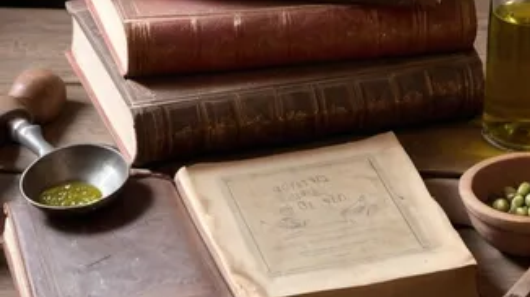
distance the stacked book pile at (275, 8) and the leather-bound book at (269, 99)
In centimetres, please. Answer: 6.8 centimetres
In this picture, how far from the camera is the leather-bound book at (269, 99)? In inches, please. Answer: 65.4 inches
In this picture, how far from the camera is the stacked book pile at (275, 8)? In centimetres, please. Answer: 167.5 centimetres
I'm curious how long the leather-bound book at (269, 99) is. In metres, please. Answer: 0.279 metres
